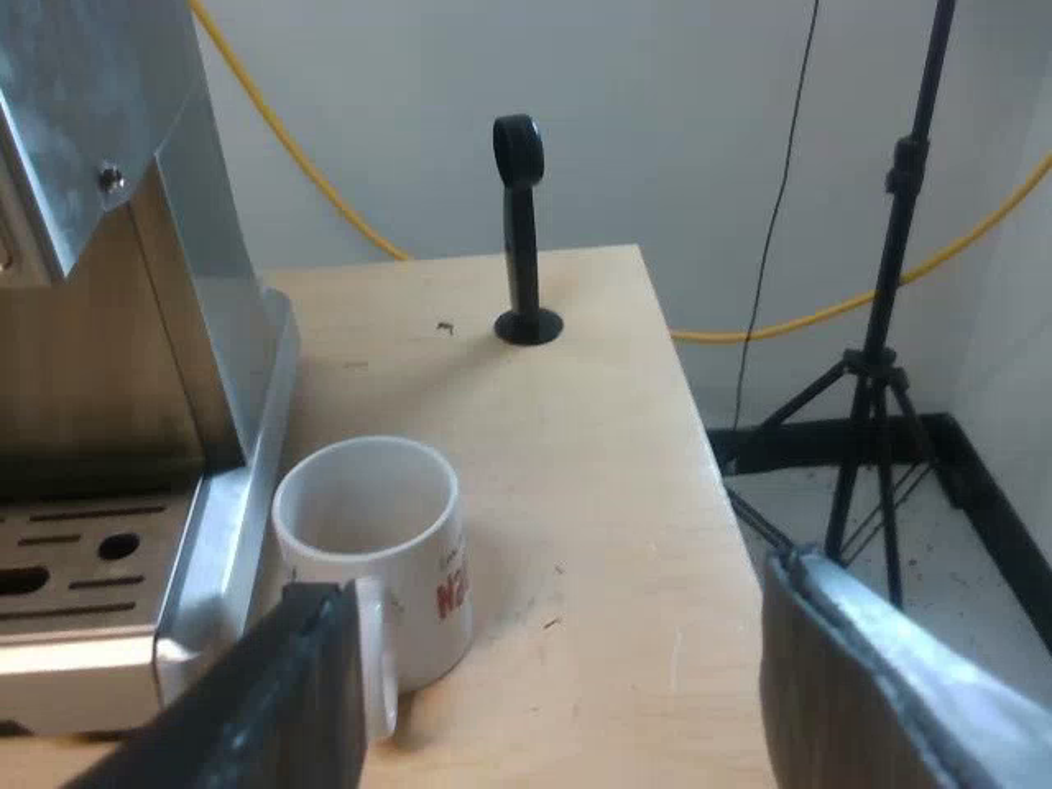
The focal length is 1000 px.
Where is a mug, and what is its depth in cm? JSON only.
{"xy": [370, 528], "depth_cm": 50.3}
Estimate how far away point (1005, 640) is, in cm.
152.5
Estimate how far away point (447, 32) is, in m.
1.243
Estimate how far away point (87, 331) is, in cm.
47.4
